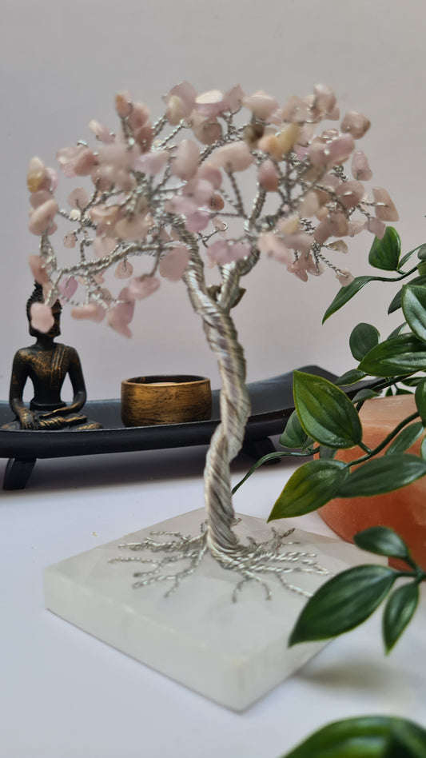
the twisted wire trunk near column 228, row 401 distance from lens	0.360m
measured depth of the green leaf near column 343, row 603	0.298m
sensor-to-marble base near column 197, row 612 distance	0.340m
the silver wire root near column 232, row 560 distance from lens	0.376m
